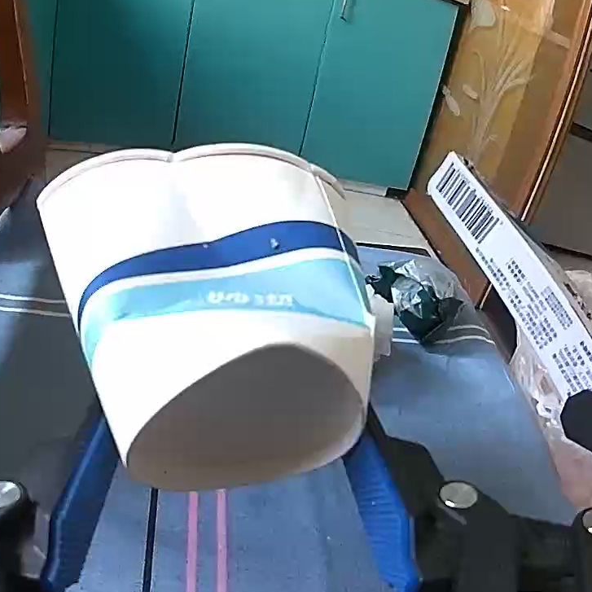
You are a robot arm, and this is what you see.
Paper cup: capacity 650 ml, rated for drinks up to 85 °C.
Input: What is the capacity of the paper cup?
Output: 650 ml
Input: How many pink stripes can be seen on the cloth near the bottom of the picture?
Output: Two pink stripes
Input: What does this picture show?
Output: A gripper with blue fingers holds a squashed white paper cup with blue bands above a striped blue-grey cloth, with crumpled wrapping, a box with a barcode and teal cabinet doors beyond.
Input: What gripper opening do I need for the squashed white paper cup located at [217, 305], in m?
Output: 0.059m
